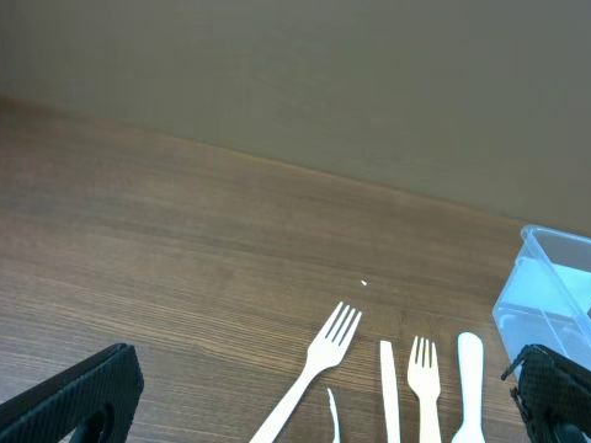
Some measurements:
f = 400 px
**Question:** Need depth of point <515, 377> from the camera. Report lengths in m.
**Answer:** 0.325 m.

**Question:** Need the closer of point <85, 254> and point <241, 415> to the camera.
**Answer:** Point <241, 415>.

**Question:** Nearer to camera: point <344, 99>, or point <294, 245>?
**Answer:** Point <294, 245>.

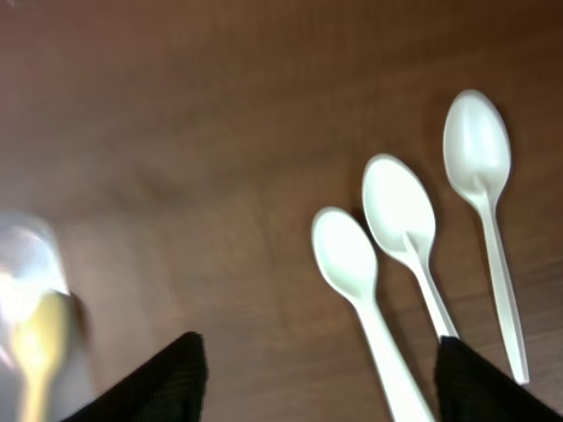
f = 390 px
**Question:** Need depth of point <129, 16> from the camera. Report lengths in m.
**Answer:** 0.271 m.

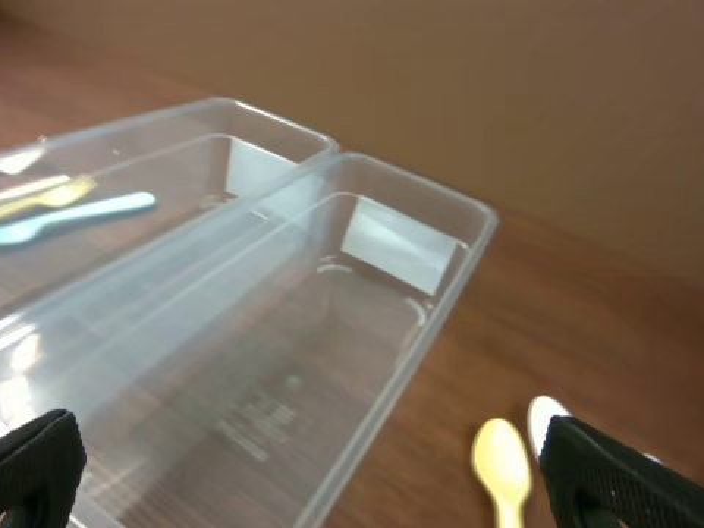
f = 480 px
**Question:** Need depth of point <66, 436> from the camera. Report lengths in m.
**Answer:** 0.085 m.

